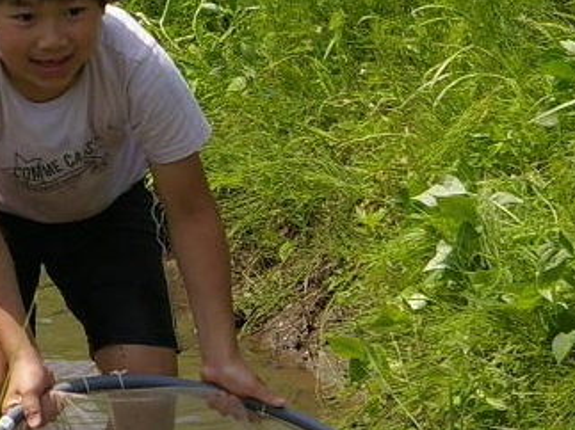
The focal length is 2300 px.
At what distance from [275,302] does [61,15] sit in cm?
199

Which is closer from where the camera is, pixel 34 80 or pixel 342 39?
pixel 34 80

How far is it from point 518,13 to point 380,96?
0.41m

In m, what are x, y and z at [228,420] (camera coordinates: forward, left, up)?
(4.31, 0.11, -0.38)

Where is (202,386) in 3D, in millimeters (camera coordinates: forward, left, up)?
(4267, 158, -319)

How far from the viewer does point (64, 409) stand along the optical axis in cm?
420

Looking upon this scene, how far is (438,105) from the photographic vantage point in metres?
5.79

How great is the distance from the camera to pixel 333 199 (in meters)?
5.96

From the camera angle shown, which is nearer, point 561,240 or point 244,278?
point 561,240

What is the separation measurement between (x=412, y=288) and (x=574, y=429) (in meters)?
0.64

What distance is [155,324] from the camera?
182 inches

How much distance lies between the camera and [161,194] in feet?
14.6

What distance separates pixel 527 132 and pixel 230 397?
146 centimetres

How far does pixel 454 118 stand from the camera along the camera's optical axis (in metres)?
5.77

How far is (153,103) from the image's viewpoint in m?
4.35

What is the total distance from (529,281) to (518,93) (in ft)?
2.72

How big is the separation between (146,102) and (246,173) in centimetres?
182

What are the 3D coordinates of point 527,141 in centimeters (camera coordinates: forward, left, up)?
(542, -55, 17)

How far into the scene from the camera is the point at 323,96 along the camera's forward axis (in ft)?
20.6

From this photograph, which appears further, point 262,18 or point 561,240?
point 262,18

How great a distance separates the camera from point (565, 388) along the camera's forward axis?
4.77m
